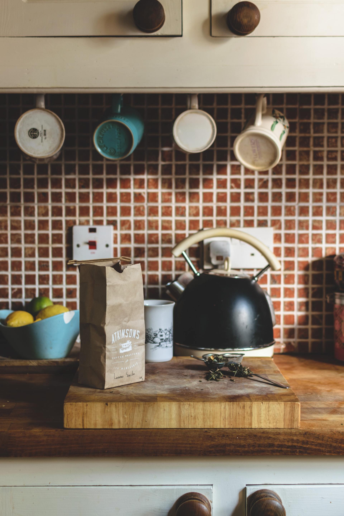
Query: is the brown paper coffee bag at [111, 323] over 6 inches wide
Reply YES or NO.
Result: NO.
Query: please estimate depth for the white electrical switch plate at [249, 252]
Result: 52 inches.
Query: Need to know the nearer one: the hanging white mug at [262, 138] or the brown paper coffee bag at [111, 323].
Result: The brown paper coffee bag.
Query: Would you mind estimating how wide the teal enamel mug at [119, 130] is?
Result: 3 inches.
